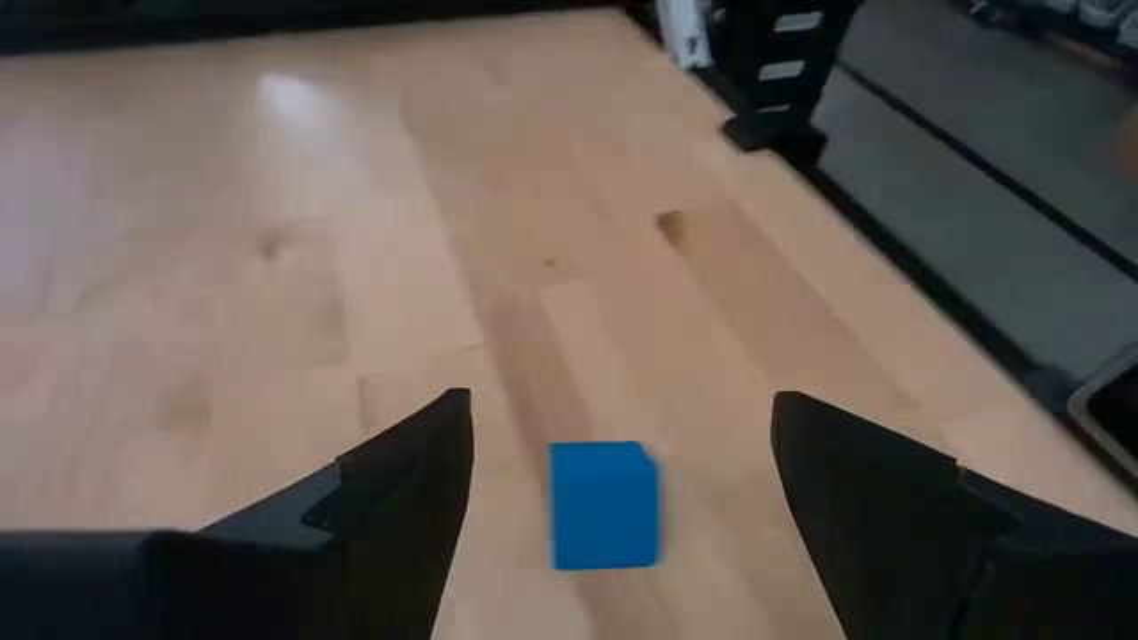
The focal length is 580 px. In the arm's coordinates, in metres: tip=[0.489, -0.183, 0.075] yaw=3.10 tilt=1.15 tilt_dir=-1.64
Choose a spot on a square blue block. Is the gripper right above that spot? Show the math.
Square blue block: pixel (601, 472)
Spot straight below the gripper: (596, 583)
Gap right in the picture ≈ 0.001 m
Gap up in the picture ≈ 0.025 m
Picture right, in the arm's axes = (cos(yaw), sin(yaw)) = (cos(3.10), sin(3.10)) = (-0.999, 0.042)
Picture up, in the arm's axes = (-sin(yaw), cos(yaw)) = (-0.042, -0.999)
Move = gap right × picture right + gap up × picture up = 0.001 × (-0.999, 0.042) + 0.025 × (-0.042, -0.999) = (-0.002, -0.025) m
Goal = tip + move = (0.489, -0.183) + (-0.002, -0.025) = (0.487, -0.208) m
Distance to move = √((-0.002)² + (-0.025)²) = 0.025 m
Lined up (within 0.02 m)? 0.025 ≥ 0.02, so no
